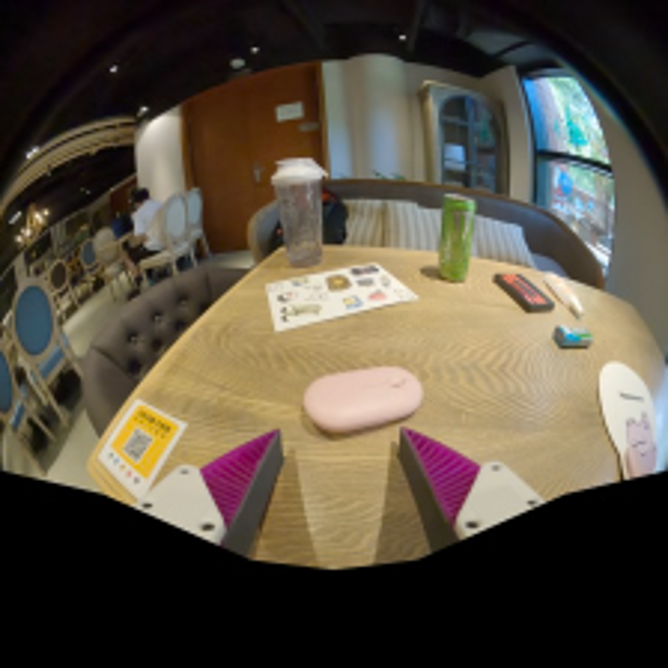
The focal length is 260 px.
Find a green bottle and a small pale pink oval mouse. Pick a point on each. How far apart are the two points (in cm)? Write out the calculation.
Green bottle: pixel (457, 225), depth ≈ 36.6 cm
Small pale pink oval mouse: pixel (344, 401), depth ≈ 21.6 cm
Gap across the image ≈ 30.3 cm
Depth gap = 36.6 - 21.6 = 15.0 cm
Straight-line distance = sqrt(gap across the image^2 + depth gap^2) = sqrt(30.3^2 + 15.0^2) = 33.8 cm
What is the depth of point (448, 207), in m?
0.358
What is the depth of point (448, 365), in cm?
26.5
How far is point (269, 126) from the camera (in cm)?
224.5
